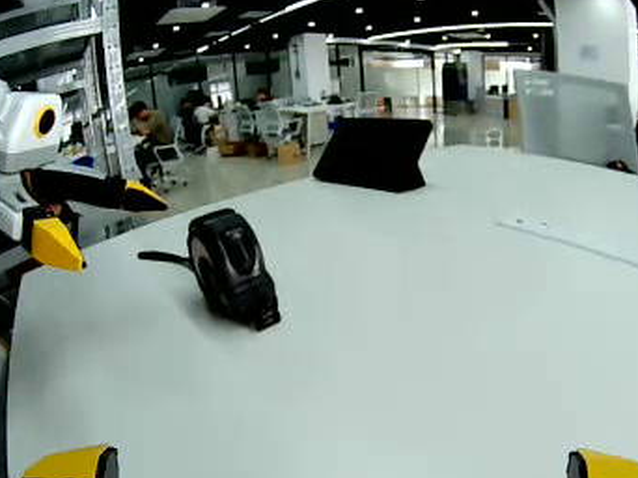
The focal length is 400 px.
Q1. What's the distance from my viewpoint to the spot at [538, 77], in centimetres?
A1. 105.6

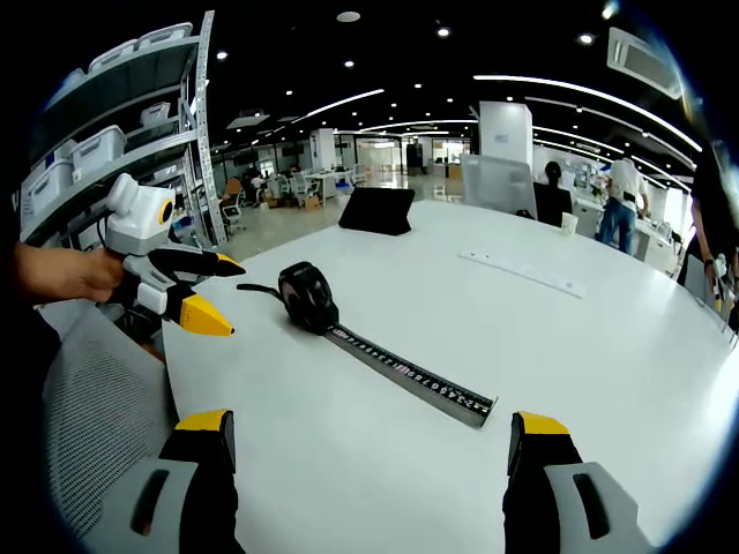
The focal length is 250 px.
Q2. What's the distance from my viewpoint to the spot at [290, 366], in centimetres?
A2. 29.5

